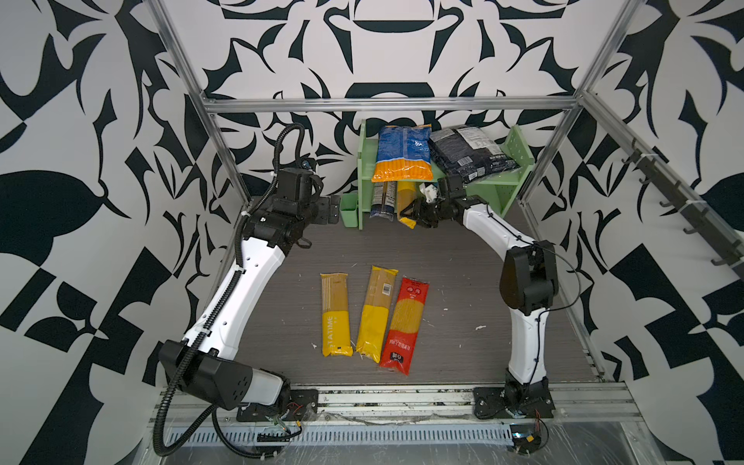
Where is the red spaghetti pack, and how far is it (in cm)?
(400, 345), 82.1 cm
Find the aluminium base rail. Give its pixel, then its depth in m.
(438, 417), 0.734 m
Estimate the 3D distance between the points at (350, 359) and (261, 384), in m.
0.301
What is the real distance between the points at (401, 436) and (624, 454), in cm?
53.3
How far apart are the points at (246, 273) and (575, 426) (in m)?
0.855
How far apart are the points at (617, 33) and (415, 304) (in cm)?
92.7
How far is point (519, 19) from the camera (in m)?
0.783
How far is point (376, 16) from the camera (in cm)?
78.7
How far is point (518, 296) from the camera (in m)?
0.567
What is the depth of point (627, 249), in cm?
74.3
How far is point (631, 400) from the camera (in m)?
0.765
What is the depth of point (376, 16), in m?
0.783
